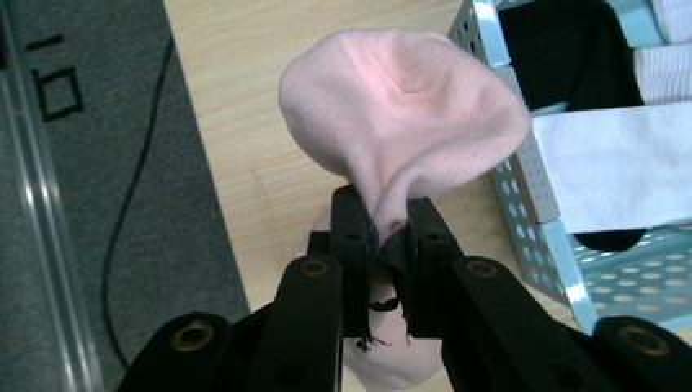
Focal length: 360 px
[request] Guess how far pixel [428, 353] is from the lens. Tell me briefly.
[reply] Looks like 110 millimeters.
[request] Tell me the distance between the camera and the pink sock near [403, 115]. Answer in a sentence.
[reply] It's roughly 98 millimeters from the lens.
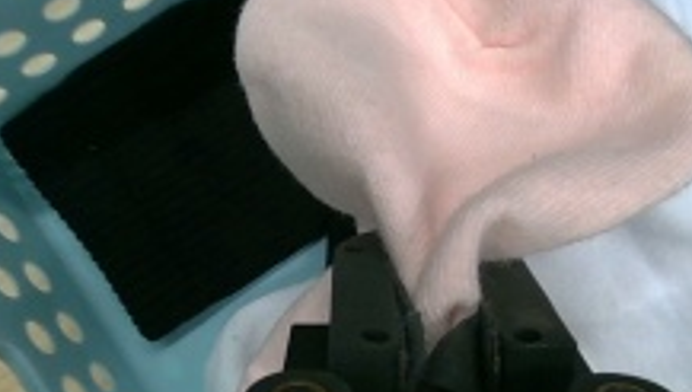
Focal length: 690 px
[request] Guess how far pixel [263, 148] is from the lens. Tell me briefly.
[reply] Looks like 190 millimeters.
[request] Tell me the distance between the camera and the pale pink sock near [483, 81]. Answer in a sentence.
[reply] It's roughly 104 millimeters from the lens.
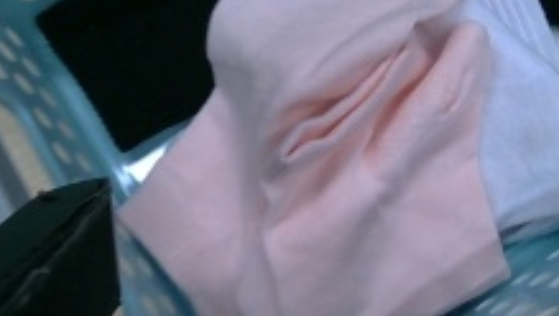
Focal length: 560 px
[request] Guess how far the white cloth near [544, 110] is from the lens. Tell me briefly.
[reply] Looks like 182 millimeters.
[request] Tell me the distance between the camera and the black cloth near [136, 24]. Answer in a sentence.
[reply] It's roughly 233 millimeters from the lens.
